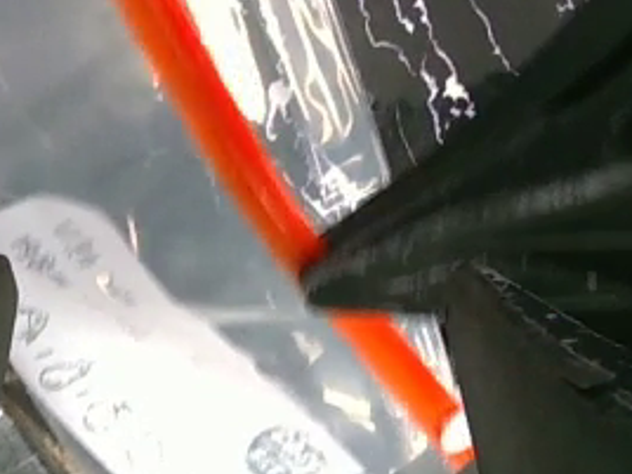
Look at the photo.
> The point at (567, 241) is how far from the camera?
6.7 inches.
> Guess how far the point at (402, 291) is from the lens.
7.3 inches.
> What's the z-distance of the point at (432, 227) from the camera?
6.7 inches.
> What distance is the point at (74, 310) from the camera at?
10.5 inches.
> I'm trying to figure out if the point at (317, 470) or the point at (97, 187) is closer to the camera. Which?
The point at (97, 187).
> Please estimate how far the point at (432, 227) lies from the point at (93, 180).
5.2 inches.
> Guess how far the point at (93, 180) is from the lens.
10.6 inches.
